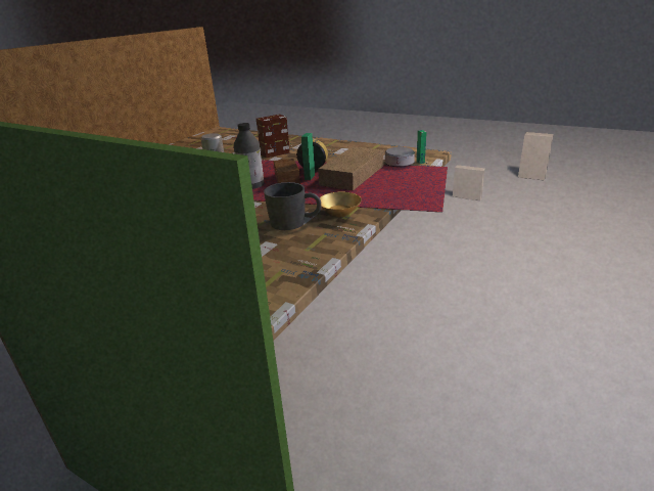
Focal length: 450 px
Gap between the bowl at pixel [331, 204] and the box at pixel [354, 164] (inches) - 3.3 in
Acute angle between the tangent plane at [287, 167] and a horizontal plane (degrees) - 2 deg
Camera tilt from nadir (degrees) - 61 deg
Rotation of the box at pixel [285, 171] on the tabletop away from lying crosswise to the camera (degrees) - 78 deg
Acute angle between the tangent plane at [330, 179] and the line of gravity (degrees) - 0 deg
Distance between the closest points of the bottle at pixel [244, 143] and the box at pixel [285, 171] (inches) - 1.4 in
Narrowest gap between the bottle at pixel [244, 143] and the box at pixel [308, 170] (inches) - 4.3 in
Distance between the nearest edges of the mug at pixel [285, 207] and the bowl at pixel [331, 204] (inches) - 0.4 in
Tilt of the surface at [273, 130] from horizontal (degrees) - 90 deg
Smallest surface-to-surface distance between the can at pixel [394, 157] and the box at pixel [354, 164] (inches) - 0.4 in
